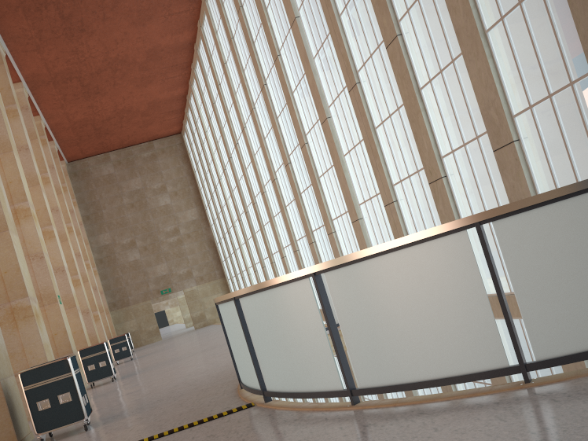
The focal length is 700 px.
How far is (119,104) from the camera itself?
164 ft

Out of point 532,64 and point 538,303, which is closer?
point 538,303

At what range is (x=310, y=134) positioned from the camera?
2588cm

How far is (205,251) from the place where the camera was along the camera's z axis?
204 feet

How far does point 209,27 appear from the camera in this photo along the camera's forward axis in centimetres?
3844

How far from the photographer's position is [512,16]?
12.7m

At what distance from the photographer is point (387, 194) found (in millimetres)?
20033

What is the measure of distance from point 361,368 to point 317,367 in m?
0.82

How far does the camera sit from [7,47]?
35628 millimetres

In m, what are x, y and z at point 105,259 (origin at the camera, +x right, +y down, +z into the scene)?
(-16.53, 3.37, 60.28)

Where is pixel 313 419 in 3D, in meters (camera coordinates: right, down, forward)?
(0.23, 2.39, 8.25)

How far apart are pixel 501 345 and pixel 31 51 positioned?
116 ft

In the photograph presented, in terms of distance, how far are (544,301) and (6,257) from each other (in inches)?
680

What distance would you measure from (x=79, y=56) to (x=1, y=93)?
22.9 feet

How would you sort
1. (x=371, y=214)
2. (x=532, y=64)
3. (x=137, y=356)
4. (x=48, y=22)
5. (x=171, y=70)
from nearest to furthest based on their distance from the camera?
(x=532, y=64) → (x=371, y=214) → (x=48, y=22) → (x=137, y=356) → (x=171, y=70)

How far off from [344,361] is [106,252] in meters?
54.8

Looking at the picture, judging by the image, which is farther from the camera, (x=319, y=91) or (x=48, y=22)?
(x=48, y=22)

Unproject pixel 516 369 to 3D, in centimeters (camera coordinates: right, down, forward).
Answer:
(221, 149, 694)

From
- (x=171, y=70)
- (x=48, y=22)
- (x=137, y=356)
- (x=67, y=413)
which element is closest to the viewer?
(x=67, y=413)

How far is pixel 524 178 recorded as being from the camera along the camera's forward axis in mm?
13316

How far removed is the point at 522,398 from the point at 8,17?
3245 cm

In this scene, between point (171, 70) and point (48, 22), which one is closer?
point (48, 22)

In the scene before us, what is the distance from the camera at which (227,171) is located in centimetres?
4590
